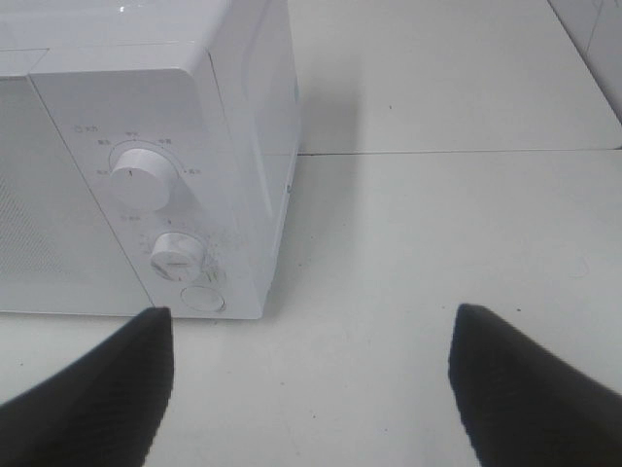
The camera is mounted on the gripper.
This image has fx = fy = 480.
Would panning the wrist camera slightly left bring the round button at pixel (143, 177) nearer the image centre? yes
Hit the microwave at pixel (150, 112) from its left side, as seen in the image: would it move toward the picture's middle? yes
